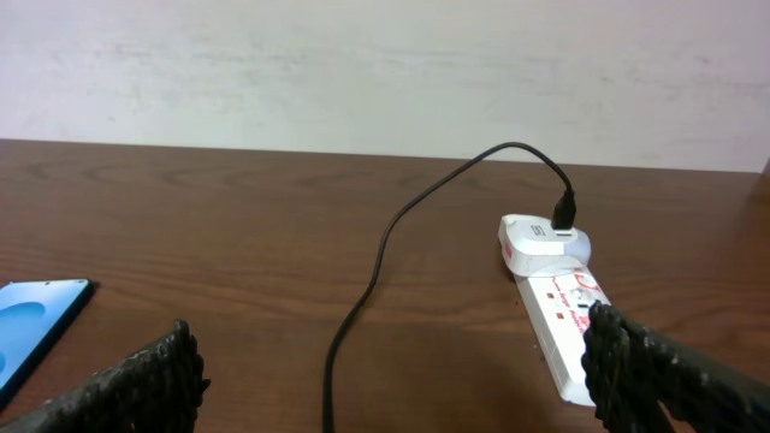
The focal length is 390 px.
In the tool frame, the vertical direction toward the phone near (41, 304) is down.
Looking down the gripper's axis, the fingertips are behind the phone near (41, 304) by 18.2 cm.
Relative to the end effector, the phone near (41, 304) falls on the left.
